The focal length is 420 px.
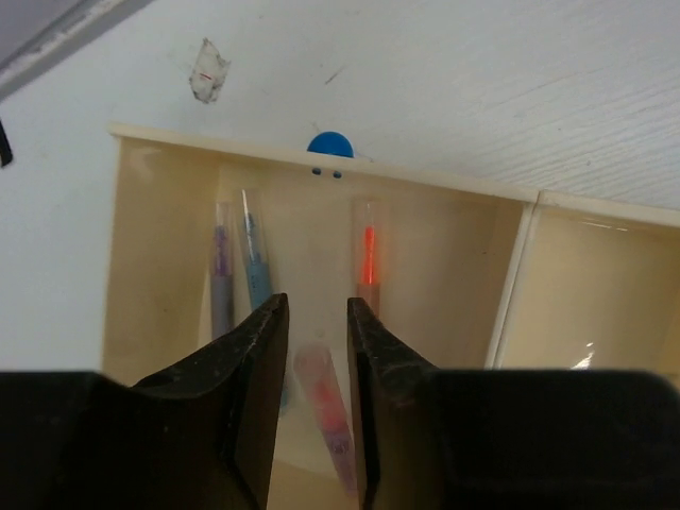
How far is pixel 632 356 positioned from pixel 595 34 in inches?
5.24

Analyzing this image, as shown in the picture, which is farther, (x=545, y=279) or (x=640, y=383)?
(x=545, y=279)

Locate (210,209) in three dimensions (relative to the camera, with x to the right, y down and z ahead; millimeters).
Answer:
(-63, -26, 217)

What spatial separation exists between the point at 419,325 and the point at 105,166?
20.3cm

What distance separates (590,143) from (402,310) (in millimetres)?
107

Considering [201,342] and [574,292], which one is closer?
[574,292]

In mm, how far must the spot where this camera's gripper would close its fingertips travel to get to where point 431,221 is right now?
74

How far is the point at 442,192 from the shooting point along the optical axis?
0.616 feet

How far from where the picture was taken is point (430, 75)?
187 mm

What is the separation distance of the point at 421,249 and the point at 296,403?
0.105 m

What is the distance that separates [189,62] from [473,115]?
151 millimetres

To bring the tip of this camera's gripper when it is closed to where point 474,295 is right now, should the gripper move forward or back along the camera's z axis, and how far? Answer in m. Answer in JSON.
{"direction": "forward", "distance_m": 0.040}

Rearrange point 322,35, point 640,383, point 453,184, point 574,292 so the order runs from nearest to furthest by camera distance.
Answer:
1. point 640,383
2. point 453,184
3. point 574,292
4. point 322,35

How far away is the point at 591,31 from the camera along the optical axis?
167mm

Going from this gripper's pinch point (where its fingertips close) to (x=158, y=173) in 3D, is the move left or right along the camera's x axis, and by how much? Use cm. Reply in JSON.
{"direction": "left", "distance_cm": 6.9}

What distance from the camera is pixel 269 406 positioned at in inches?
4.22

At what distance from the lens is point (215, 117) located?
0.222 meters

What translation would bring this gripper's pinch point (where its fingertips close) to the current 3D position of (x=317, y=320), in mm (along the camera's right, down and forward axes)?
(-2, 14, 63)

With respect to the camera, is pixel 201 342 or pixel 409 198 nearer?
pixel 409 198

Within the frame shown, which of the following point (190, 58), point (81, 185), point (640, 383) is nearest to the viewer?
point (640, 383)

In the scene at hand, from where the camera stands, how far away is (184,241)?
0.669ft

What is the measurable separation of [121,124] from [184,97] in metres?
0.083

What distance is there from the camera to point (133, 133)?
0.152 metres

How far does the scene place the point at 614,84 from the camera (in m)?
0.167

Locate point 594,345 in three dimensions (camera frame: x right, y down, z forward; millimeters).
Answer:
(112, 37, 177)

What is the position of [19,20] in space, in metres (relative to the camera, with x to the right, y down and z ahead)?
(-0.193, -0.147, 0.255)

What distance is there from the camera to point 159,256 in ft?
0.624
